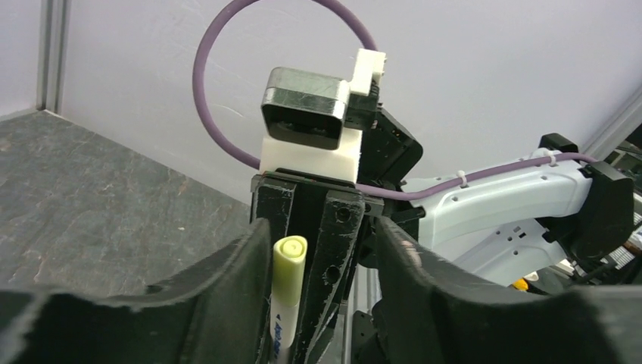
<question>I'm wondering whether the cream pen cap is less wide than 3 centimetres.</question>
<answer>Yep</answer>
